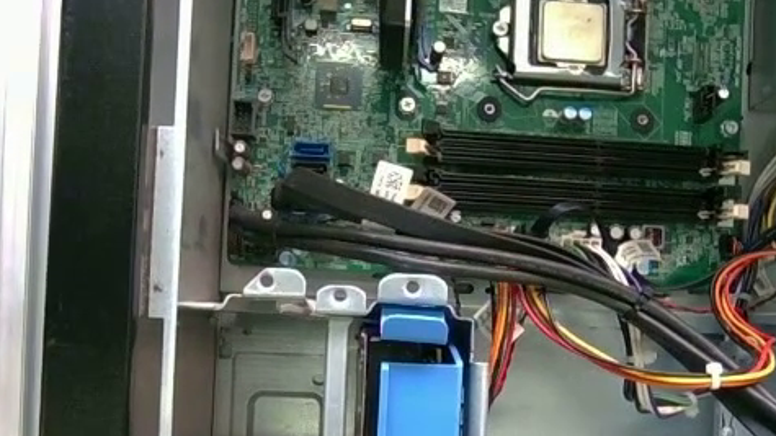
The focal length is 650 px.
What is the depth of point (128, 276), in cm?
14.2
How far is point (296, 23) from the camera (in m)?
0.301
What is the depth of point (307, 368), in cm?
31.2
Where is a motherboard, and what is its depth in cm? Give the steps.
Position in the image: (494, 71)
Endpoints: (233, 95), (742, 99)
Size in the image = sqrt((742 - 233)^2 + (99 - 95)^2) = 509 px
Physical size ≈ 24.7 cm
Distance from the camera = focal length * physical size / size in the image = 650 * 24.7 / 509 = 31.5 cm
